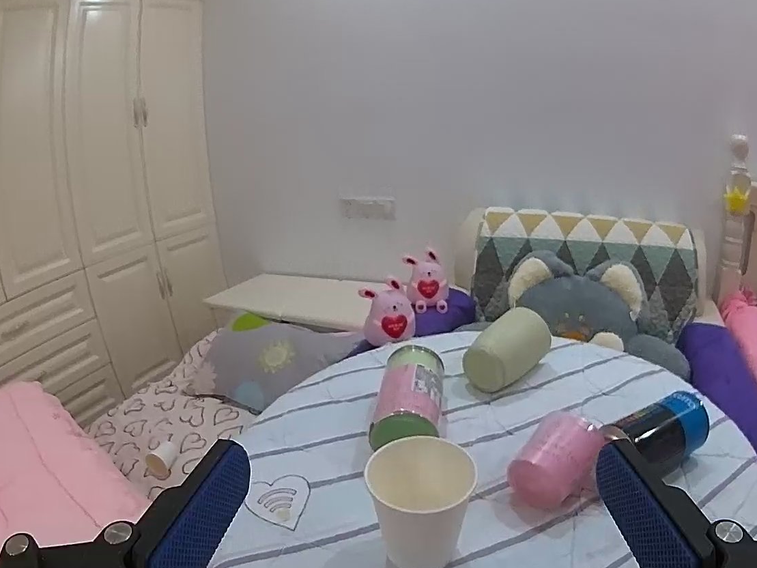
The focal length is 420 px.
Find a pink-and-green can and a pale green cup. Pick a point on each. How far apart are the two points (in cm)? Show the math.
Pink-and-green can: at (408, 404), depth ≈ 37.3 cm
Pale green cup: at (506, 348), depth ≈ 48.3 cm
Offset in the image plane ≈ 11.8 cm
Depth offset = 48.3 − 37.3 = 11.0 cm
Distance = √(offset in the image plane² + depth offset²) = √(11.8² + 11.0²) = 16.1 cm
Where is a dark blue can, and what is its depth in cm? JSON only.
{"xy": [668, 432], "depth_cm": 31.4}
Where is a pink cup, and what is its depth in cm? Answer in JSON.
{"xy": [549, 467], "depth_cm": 30.4}
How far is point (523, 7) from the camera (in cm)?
105.8
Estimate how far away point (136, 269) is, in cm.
159.6
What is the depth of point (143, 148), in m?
1.505
